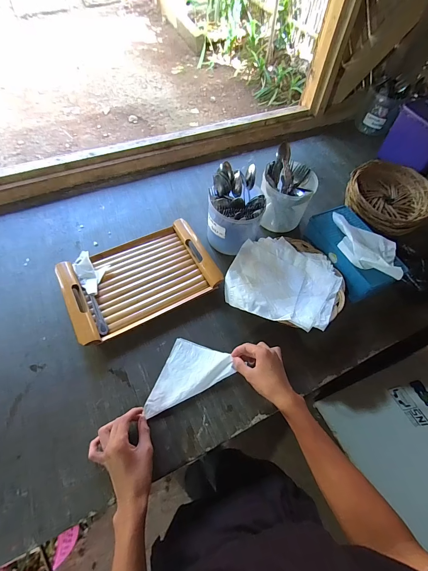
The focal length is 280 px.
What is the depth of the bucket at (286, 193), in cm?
77.8
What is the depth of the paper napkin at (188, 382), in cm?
56.8
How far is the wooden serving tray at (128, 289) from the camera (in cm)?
67.9
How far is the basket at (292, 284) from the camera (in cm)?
68.8
